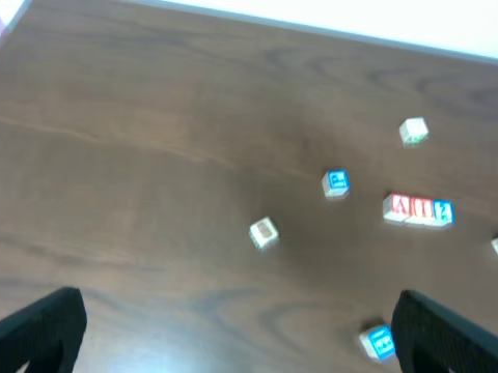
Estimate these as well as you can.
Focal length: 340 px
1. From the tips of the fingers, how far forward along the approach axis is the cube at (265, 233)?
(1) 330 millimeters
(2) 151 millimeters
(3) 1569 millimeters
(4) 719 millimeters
(1) 330 millimeters
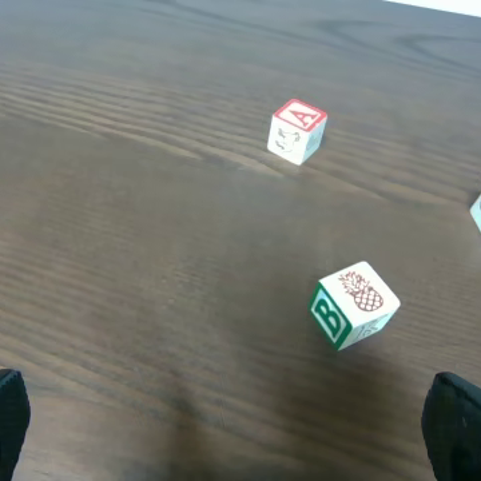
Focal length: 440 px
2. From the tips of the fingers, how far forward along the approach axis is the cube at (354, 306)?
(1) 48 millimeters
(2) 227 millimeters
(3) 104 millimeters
(3) 104 millimeters
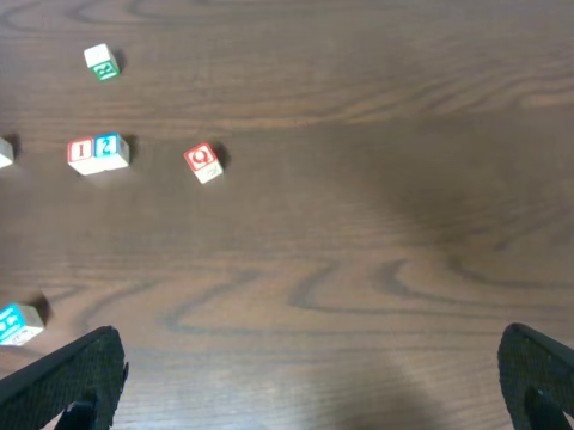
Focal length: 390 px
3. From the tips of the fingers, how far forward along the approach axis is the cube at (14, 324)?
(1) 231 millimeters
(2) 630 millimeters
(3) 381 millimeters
(1) 231 millimeters
